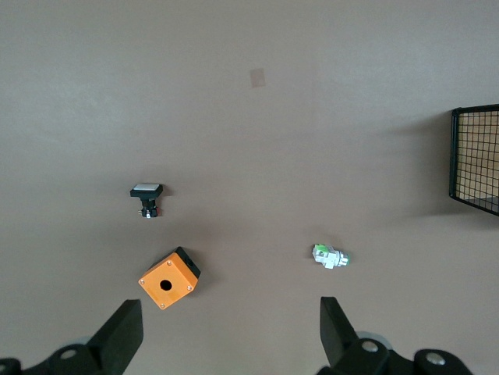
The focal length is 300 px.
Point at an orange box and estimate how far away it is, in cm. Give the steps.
Location: (172, 277)
Edges: (149, 296), (192, 262)
Apparent size = sqrt((192 - 149)^2 + (296 - 262)^2) = 55 px
Physical size ≈ 9.6 cm
Distance = focal length * physical size / apparent size = 300 * 9.6 / 55 = 52.4 cm
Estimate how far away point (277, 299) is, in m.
0.608
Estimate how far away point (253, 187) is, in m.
0.560
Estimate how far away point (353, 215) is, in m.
0.563
